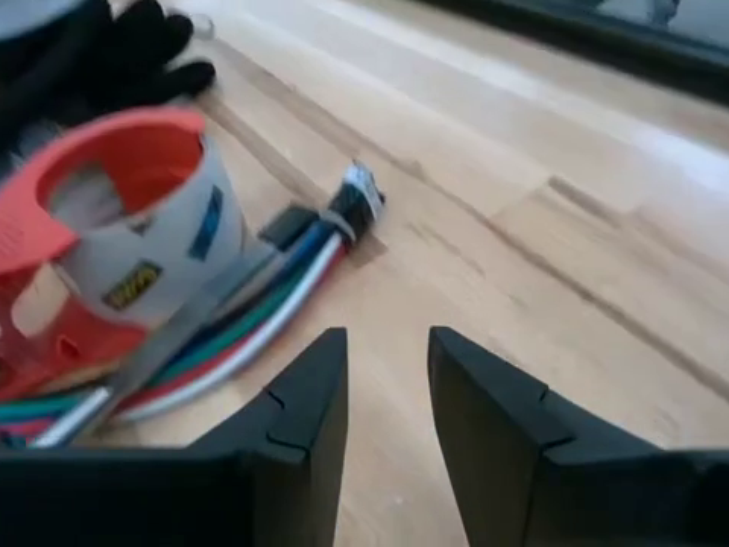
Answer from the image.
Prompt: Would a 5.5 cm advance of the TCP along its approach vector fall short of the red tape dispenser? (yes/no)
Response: yes

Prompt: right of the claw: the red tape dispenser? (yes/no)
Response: no

